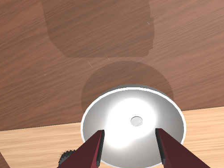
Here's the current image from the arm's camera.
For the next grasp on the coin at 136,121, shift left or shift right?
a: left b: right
b: right
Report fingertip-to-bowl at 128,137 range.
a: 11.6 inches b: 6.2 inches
b: 6.2 inches
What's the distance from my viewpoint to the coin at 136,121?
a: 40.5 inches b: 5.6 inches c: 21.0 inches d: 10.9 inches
d: 10.9 inches
